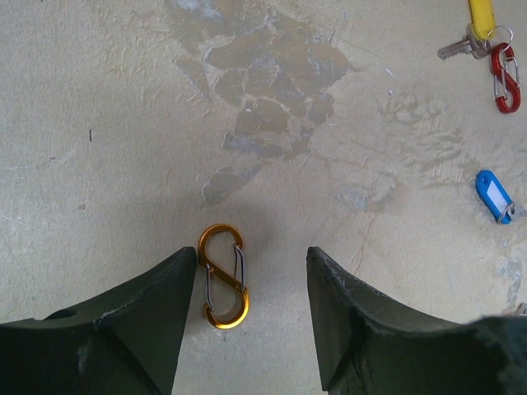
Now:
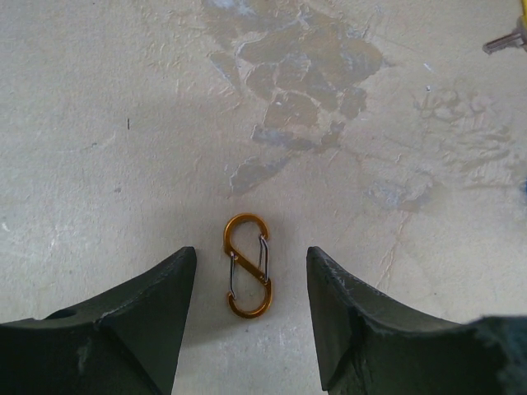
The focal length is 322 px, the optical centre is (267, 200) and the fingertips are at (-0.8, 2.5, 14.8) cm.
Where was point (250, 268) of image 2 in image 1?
[226, 278]
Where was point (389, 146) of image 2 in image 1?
[356, 150]
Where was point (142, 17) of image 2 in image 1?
[100, 18]
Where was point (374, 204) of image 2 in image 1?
[343, 207]
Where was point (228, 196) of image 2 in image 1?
[200, 207]
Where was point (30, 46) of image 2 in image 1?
out of view
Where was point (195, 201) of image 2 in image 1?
[167, 214]
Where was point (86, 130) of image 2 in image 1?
[41, 143]
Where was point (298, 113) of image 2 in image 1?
[268, 120]
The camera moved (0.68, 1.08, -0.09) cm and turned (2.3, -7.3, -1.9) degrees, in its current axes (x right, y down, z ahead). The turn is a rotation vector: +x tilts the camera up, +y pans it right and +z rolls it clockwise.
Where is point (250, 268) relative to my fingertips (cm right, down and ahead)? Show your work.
Match in image 1: (226, 278)
Lens distortion: small
Without the rotation = (226, 278) rotated by (-2.3, 7.3, 1.9) degrees = (264, 290)
Parallax in y = 290 - 268 = 22 px
Pixels from centre = 290 - 200 = 90 px
Depth = (focal length × move down - pixels from centre × move ahead) / parallax = (322 × 1.08 - 90 × (-0.09)) / 22 = (347.76 - (-8.1)) / 22 = 355.86 / 22 = 16.2 cm
Right of the camera = (x - centre x) × depth / focal length = (250 - 267) × 16.2 / 322 = -0.9 cm
Down from the camera = (y - centre y) × depth / focal length = (268 - 200) × 16.2 / 322 = 3.4 cm
Offset = (right, down, depth) - fingertips = (-0.9, 3.4, 16.2) - (-0.8, 2.5, 14.8) = (-0.1, 0.9, 1.4) cm
If I closed now, would that point be between the fingertips? maybe
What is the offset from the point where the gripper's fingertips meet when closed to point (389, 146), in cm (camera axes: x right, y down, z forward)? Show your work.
Match in image 1: (356, 150)
Lens distortion: small
Without the rotation = (356, 150) rotated by (-2.3, 7.3, 1.9) degrees = (403, 165)
Parallax in y = 165 - 146 = 19 px
Pixels from centre = 165 - 200 = -35 px
Depth = (focal length × move down - pixels from centre × move ahead) / parallax = (322 × 1.08 - (-35) × (-0.09)) / 19 = (347.76 - 3.15) / 19 = 344.61 / 19 = 18.1 cm
Right of the camera = (x - centre x) × depth / focal length = (389 - 267) × 18.1 / 322 = 6.9 cm
Down from the camera = (y - centre y) × depth / focal length = (146 - 200) × 18.1 / 322 = -3.0 cm
Offset = (right, down, depth) - fingertips = (6.9, -3.0, 18.1) - (-0.8, 2.5, 14.8) = (7.7, -5.5, 3.3) cm
If I closed now, would that point be between the fingertips? no
